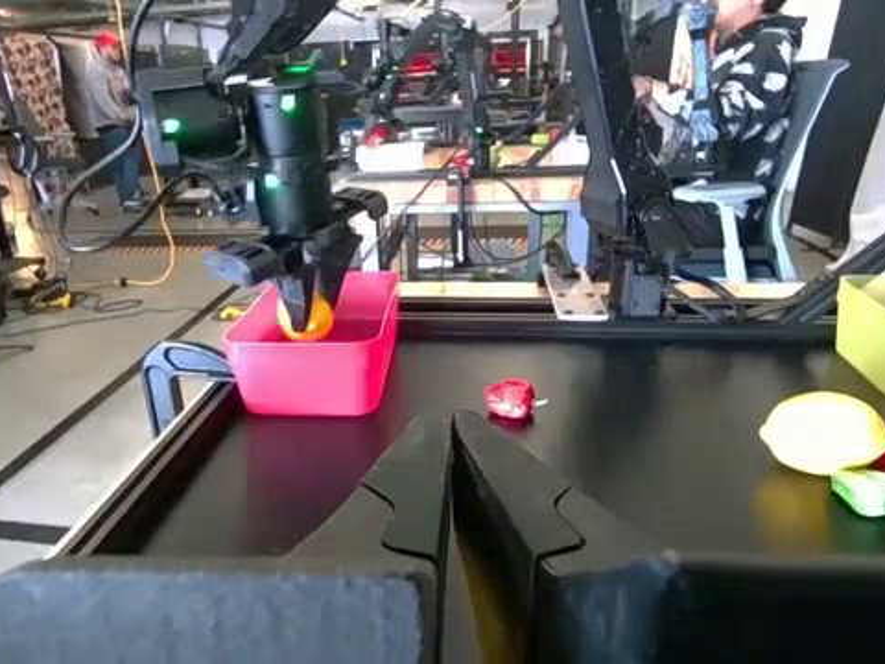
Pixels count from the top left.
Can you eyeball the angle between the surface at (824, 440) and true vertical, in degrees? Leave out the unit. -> 22
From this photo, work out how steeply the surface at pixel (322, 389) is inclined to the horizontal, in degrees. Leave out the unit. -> 87
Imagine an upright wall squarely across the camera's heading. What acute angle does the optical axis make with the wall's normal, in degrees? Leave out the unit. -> 24
